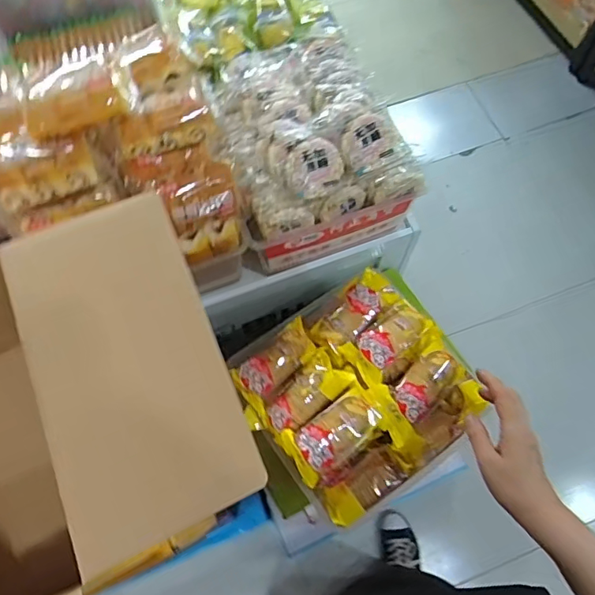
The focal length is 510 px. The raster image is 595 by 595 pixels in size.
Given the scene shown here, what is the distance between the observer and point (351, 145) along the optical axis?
0.710 meters

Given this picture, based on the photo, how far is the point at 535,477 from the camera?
1.705 ft

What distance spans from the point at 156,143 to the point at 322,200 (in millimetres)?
240

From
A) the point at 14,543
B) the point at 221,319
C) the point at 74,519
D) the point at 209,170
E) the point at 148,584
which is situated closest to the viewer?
the point at 74,519

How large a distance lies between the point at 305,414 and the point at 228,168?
0.346m

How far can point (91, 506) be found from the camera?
32.2 centimetres

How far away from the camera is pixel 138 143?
2.059 ft

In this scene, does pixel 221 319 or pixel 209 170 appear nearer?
pixel 209 170

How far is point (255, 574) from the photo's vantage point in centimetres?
132.3

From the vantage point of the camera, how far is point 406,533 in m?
1.360

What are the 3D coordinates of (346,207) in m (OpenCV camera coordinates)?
(0.074, -0.134, 0.770)

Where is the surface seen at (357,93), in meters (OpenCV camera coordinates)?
(0.083, -0.283, 0.712)

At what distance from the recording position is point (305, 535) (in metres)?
1.240

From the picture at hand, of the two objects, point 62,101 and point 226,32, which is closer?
point 62,101

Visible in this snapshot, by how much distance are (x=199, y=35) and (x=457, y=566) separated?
1.370 metres

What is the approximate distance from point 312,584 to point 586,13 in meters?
2.166

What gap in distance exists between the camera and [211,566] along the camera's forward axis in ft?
4.276

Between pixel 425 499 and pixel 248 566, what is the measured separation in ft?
1.618

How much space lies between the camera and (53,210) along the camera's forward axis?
63.2cm

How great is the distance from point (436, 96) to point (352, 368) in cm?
205.3

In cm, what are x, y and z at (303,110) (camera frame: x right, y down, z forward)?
(0.8, -26.0, 71.6)

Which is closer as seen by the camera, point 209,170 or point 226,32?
point 209,170

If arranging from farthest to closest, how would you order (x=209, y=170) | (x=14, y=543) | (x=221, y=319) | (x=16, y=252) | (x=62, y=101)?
(x=221, y=319), (x=209, y=170), (x=62, y=101), (x=14, y=543), (x=16, y=252)
